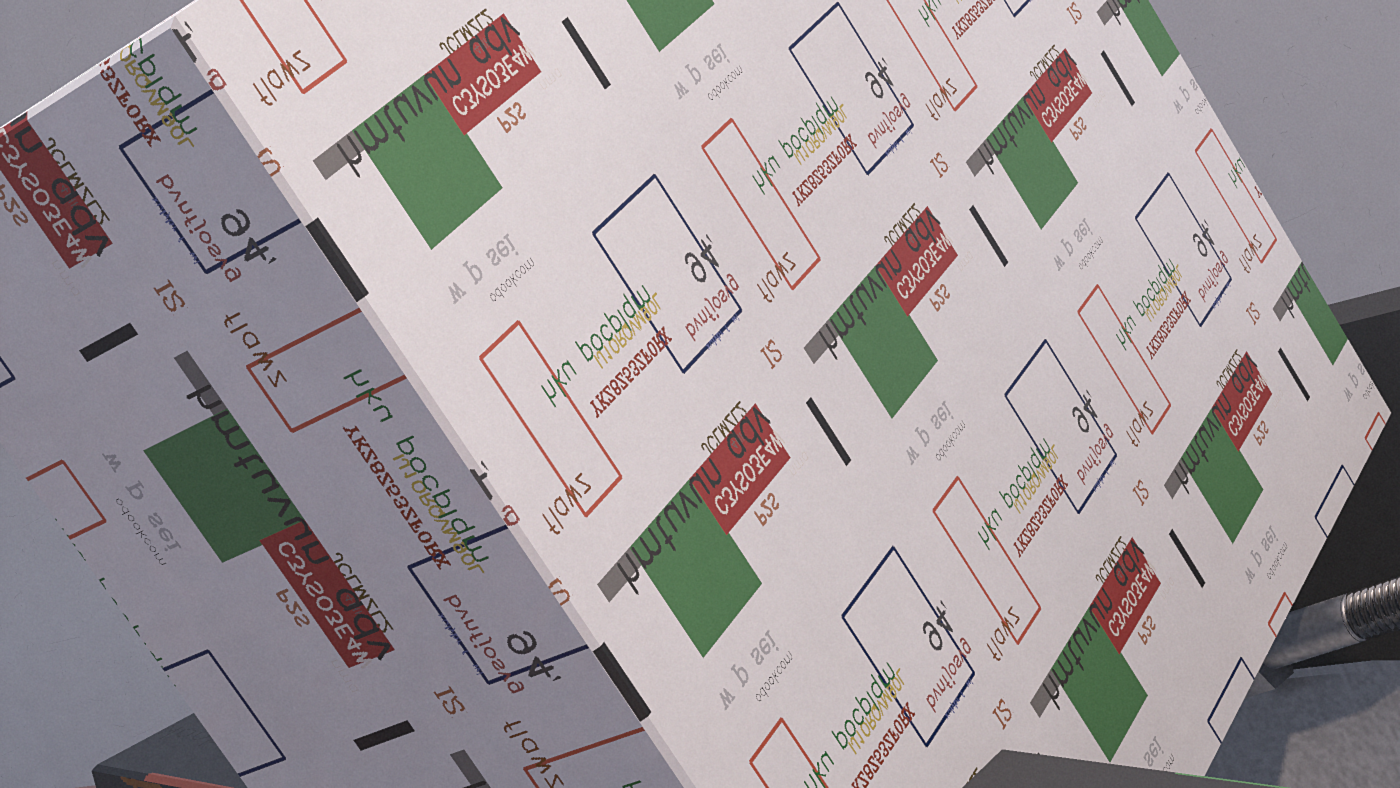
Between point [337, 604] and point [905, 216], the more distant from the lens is point [905, 216].
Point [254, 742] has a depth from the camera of 34.6 cm.
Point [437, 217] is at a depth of 31.6 cm.
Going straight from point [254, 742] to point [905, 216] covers 11.3 cm.
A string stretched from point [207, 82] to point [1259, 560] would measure 19.7 cm.
